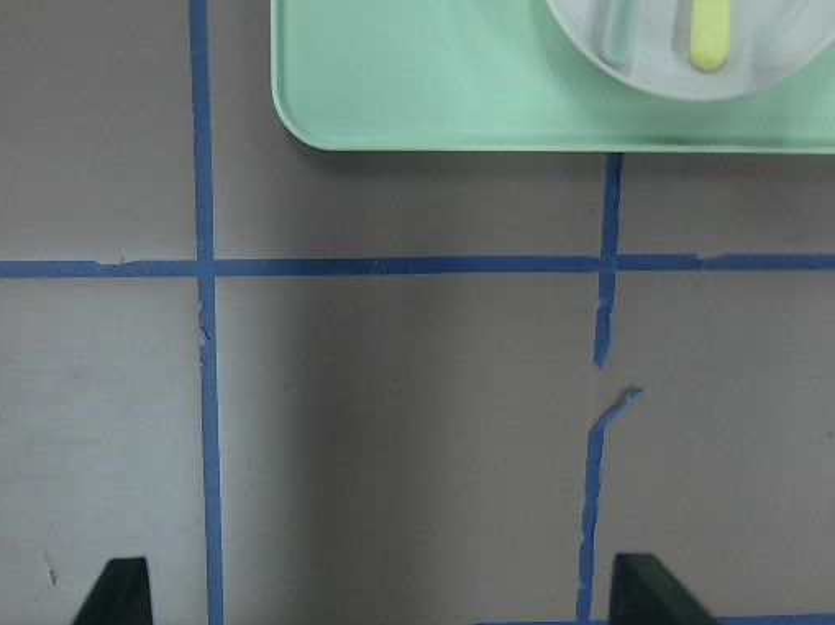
Q: Compute the up-down displacement of the mint-green rectangular tray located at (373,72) from the gripper's pointing axis in the gripper frame. Report lengths in inches.
A: up: 6.1 in
